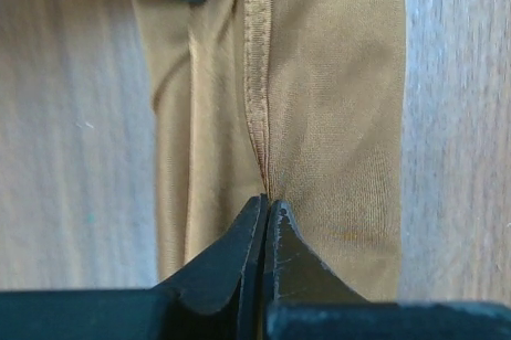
> What's the approach distance from the fingertips to the cloth at [278, 74] (centimetres)?
approximately 3.6 centimetres
